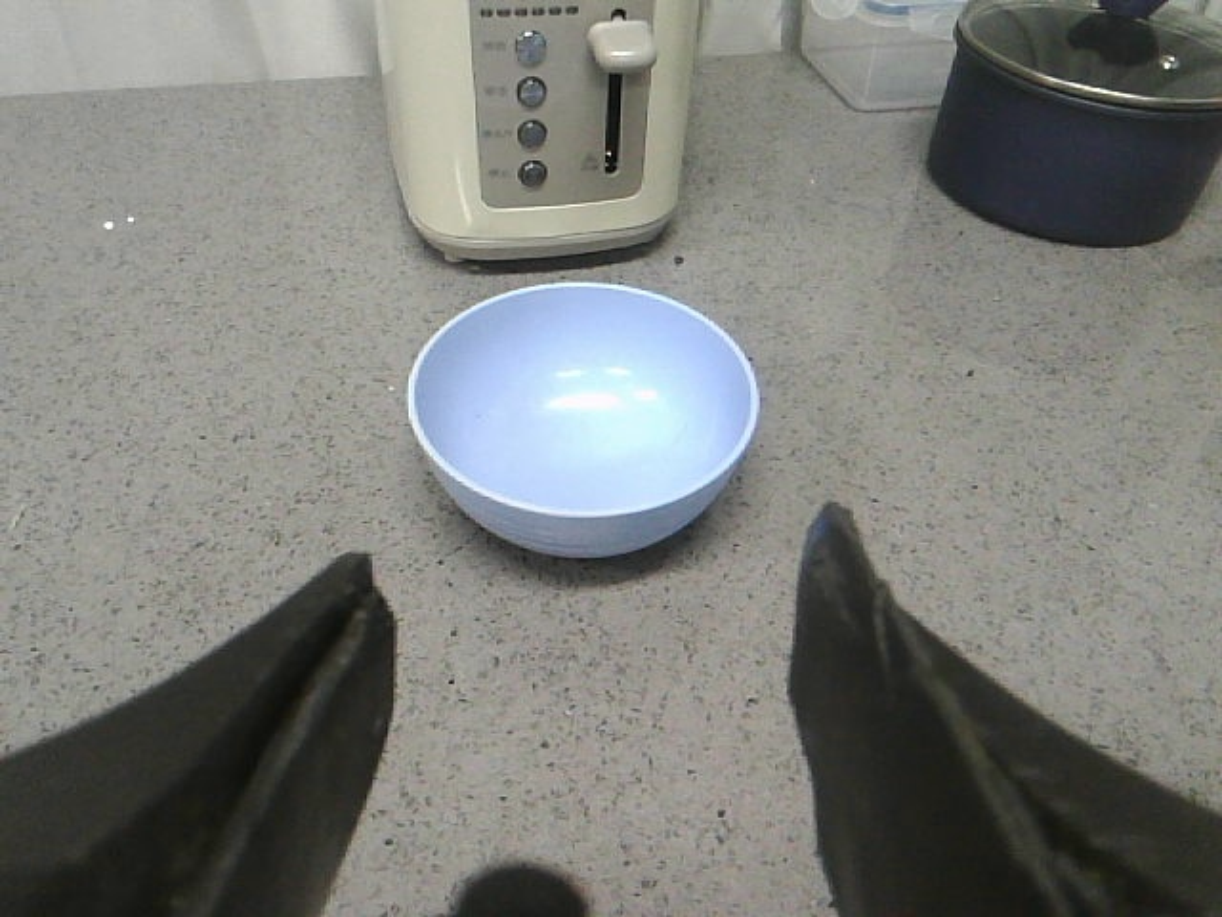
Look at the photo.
(1) Wider than 3 inches? I mean the blue bowl.
Solution: Yes.
(2) Checking: how far is the blue bowl from my camera right now? Use inches.
Solution: 16.1
